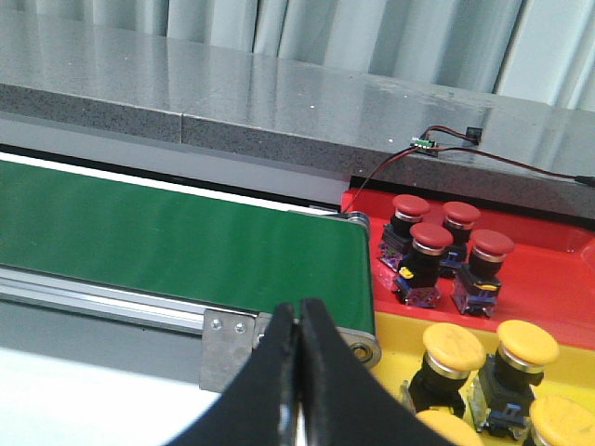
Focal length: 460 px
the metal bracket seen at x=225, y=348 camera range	30.2 cm
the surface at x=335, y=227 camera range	41.1 cm
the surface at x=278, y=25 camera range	109.4 cm
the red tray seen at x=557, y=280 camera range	52.2 cm
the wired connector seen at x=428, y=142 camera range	56.1 cm
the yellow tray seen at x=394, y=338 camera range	37.7 cm
